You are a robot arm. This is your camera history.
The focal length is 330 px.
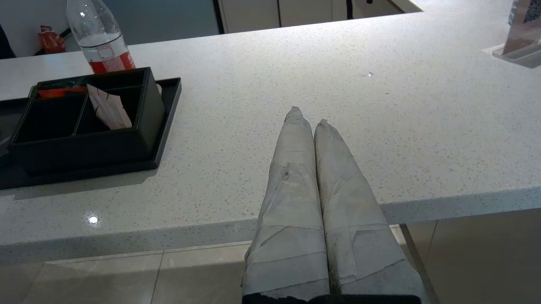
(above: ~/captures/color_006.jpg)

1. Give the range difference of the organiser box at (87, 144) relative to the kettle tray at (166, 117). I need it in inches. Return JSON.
{"result_in": -3.9}
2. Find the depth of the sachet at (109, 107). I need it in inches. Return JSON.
{"result_in": 16.9}
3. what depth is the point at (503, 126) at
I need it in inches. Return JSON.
{"result_in": 15.9}
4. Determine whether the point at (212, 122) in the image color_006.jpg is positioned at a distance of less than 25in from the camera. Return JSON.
{"result": true}
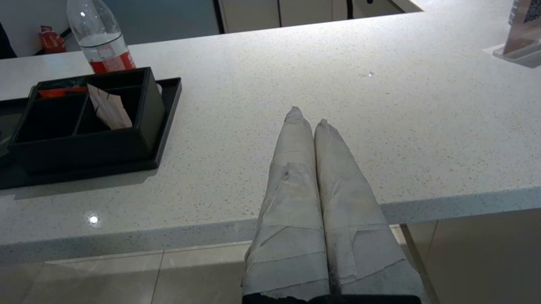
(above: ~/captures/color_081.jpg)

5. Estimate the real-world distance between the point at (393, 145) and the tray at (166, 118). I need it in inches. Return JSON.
{"result_in": 13.0}
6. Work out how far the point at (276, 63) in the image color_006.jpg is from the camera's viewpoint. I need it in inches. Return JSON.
{"result_in": 24.4}
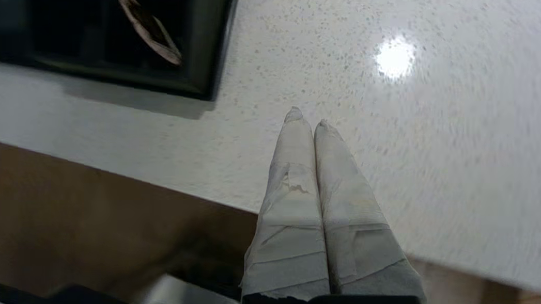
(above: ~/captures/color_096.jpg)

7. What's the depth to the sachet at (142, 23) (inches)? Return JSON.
{"result_in": 10.7}
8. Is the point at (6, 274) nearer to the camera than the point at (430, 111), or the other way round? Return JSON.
{"result": "point at (430, 111)"}
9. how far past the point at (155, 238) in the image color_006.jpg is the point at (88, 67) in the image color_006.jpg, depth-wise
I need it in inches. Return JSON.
{"result_in": 13.5}
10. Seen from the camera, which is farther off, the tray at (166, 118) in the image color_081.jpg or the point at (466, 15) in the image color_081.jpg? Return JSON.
{"result": "point at (466, 15) in the image color_081.jpg"}
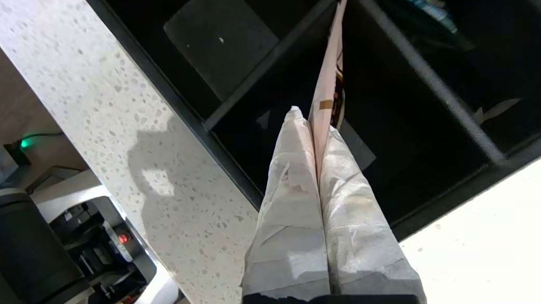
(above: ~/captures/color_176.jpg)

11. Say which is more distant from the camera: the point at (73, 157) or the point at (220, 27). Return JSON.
{"result": "point at (73, 157)"}
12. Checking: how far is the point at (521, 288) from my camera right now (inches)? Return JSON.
{"result_in": 6.5}
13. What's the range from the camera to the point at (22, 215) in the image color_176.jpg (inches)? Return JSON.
{"result_in": 16.7}
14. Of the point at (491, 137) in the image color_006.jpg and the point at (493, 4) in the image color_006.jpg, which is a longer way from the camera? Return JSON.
{"result": "point at (493, 4) in the image color_006.jpg"}
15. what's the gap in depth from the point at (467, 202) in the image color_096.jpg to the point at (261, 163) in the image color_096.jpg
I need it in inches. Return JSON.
{"result_in": 2.3}
